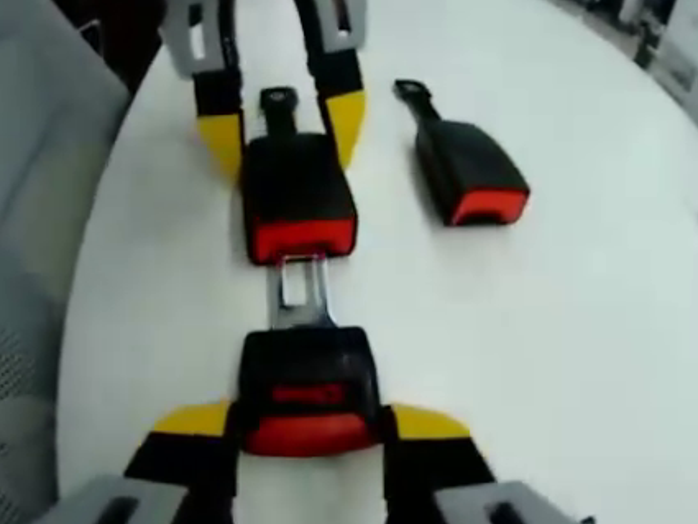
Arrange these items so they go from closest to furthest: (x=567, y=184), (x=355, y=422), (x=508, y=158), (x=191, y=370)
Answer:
1. (x=355, y=422)
2. (x=191, y=370)
3. (x=508, y=158)
4. (x=567, y=184)

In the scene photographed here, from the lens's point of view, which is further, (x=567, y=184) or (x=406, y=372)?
(x=567, y=184)

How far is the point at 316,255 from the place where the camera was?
0.155 m

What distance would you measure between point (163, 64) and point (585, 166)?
40.5cm

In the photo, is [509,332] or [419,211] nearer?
[509,332]

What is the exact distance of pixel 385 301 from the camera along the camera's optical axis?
157 mm

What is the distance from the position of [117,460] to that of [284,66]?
0.307 metres

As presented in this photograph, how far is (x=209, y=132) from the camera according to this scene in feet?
0.494

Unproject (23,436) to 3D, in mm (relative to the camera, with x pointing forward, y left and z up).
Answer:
(89, 141, -82)

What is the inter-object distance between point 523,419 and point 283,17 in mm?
459

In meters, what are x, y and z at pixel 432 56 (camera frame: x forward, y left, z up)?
(0.315, -0.096, 0.214)

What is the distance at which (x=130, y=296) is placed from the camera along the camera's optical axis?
0.462ft

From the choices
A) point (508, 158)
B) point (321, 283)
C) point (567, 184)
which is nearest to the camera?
point (321, 283)

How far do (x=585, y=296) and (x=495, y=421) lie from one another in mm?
100

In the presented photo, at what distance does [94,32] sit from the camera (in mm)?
1033

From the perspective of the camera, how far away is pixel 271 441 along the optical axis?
4.00 inches

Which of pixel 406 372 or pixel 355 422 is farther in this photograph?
pixel 406 372

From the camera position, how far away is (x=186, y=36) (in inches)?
4.67

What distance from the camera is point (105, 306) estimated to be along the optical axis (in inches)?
5.34

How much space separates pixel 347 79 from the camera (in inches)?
5.99

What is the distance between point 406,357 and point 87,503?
0.418ft

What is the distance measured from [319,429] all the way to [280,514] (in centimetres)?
4.3

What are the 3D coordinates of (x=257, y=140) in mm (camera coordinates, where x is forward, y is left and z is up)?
(172, 47, 65)
